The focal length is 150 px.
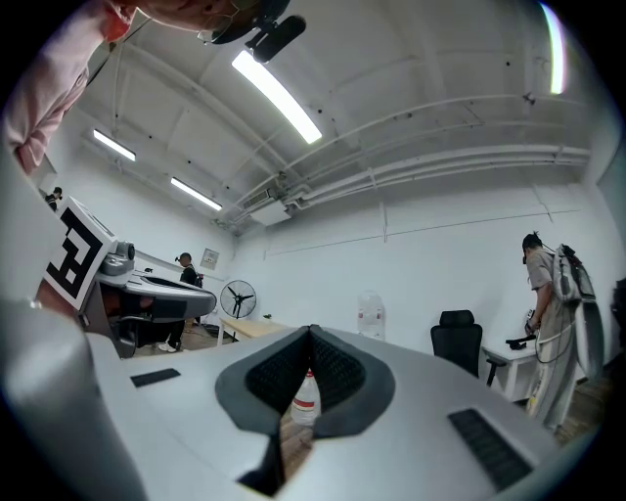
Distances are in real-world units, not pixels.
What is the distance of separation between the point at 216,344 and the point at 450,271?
3.865 meters

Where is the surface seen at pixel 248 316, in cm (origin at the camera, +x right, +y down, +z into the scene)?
(-134.1, 130.1, 282.2)

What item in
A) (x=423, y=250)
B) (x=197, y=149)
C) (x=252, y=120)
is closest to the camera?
(x=423, y=250)

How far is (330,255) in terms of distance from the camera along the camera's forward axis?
225.0cm

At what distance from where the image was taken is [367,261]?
1879mm

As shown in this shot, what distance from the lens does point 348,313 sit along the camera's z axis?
1.762 meters

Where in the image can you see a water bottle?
(305, 396)

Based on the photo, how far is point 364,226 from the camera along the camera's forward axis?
2103 millimetres

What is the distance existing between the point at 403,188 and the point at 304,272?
2047mm

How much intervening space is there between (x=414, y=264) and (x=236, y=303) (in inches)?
120.20

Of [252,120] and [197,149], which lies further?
[197,149]

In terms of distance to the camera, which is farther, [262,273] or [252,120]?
[262,273]

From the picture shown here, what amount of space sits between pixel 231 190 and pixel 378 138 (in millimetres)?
3146

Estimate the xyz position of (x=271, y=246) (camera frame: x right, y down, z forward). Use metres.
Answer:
(-0.935, -0.176, 3.234)

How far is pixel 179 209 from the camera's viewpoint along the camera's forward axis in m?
3.050

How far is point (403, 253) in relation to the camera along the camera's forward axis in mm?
1647

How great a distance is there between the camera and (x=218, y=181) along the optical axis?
275.9 centimetres

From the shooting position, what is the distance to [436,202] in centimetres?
158.3
